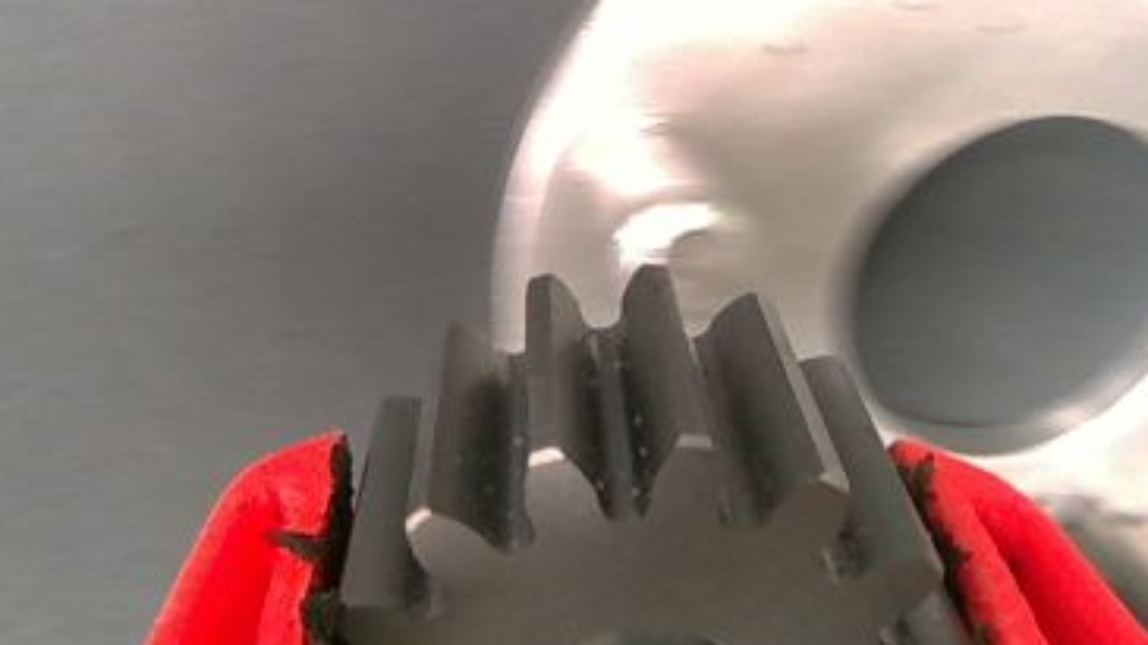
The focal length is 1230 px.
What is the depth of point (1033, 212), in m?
0.168
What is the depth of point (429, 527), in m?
0.072
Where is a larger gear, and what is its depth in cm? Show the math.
Location: (646, 611)
Opposite edges: (344, 596), (941, 596)
Apparent span = 941 - 344 = 597 px
Real span: about 3.6 cm
Distance from the camera = focal length * real span / apparent span = 1230 * 3.6 / 597 = 7.4 cm
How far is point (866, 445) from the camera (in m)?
0.083
